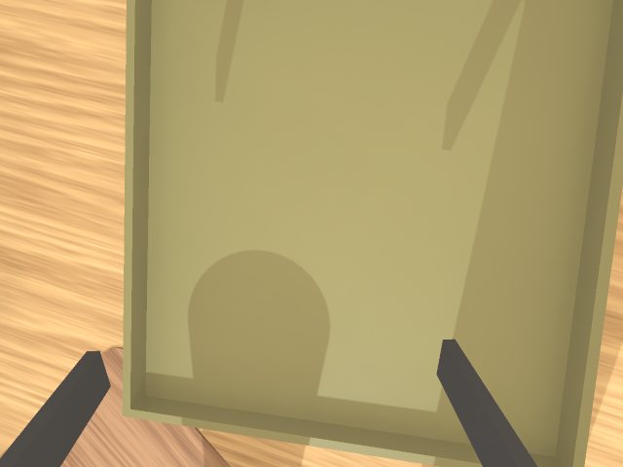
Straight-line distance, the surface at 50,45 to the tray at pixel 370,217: 21.8 centimeters.
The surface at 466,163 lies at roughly 17.1 centimeters from the camera.
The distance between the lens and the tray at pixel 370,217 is 18.0 centimeters.
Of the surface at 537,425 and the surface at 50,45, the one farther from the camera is the surface at 50,45.
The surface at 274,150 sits 18.5 centimeters from the camera.
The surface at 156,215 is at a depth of 19.8 centimeters.
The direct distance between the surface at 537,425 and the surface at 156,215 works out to 23.8 centimeters.
